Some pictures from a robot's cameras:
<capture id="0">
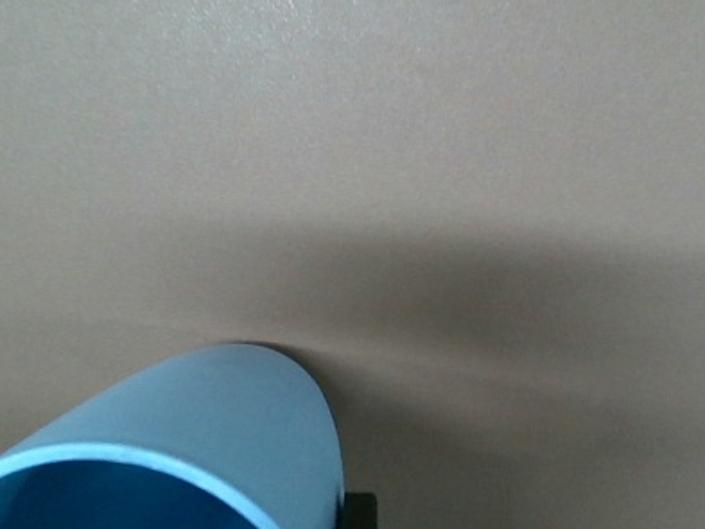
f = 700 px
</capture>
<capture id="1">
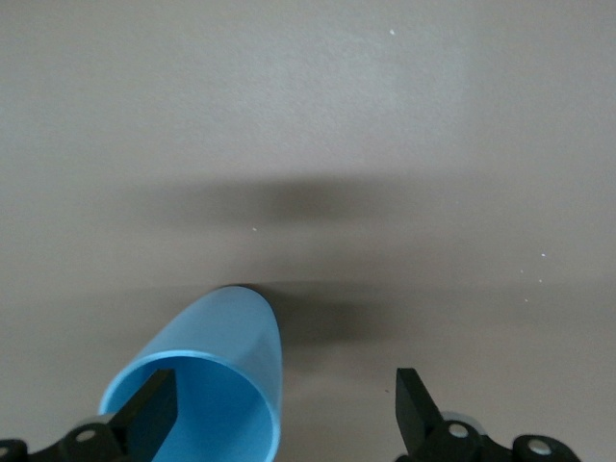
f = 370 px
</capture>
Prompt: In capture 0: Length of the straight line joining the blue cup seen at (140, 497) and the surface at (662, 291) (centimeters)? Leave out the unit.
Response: 16.7

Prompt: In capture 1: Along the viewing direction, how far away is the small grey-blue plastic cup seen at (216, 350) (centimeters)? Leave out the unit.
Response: 16.4

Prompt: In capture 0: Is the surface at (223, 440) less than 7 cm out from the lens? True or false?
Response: False.

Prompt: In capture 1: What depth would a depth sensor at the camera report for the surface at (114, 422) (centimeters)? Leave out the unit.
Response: 11.3

